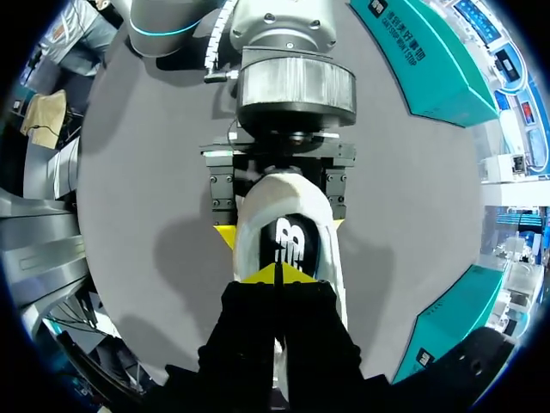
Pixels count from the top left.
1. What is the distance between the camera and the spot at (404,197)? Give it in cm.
~23.4 cm.
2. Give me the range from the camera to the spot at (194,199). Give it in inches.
~7.8 in.
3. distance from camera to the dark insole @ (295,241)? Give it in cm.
~16.3 cm.
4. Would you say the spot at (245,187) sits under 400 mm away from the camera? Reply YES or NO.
YES.
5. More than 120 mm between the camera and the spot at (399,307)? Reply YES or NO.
YES.
